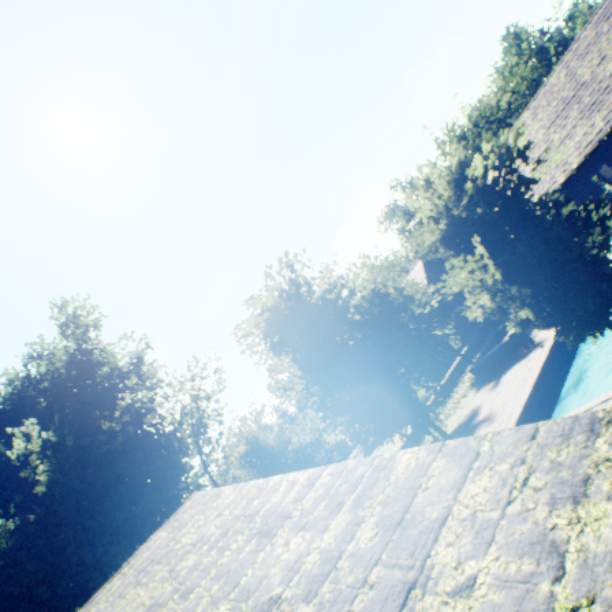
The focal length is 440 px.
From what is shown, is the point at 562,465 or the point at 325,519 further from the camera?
the point at 325,519

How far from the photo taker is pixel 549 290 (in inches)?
308

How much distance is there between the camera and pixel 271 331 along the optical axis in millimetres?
12764

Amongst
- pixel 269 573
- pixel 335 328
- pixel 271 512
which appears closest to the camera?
pixel 269 573

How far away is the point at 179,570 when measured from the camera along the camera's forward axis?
15.8 feet

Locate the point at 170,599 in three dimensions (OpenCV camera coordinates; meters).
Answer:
(-1.44, 3.10, 4.26)

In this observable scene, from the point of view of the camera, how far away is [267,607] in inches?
114

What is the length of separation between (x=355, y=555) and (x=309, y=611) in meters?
0.45

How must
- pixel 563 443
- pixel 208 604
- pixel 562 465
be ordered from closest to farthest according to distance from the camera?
pixel 562 465 → pixel 563 443 → pixel 208 604

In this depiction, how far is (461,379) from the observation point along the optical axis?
28050 mm

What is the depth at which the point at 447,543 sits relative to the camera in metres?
2.27

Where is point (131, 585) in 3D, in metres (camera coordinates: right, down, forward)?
(-2.42, 3.89, 5.61)

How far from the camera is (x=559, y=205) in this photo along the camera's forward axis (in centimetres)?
803

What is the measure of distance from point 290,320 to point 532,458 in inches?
416

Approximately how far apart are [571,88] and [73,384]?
157ft

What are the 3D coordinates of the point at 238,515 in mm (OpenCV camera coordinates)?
(-832, 2593, 5082)

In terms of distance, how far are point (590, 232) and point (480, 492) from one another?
24.5 ft

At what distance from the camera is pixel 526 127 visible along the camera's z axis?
93.2ft

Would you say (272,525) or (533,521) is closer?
(533,521)

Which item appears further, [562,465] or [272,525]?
[272,525]

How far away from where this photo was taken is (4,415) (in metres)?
38.9

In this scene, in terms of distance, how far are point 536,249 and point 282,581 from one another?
632 centimetres

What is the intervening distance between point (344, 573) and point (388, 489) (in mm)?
746
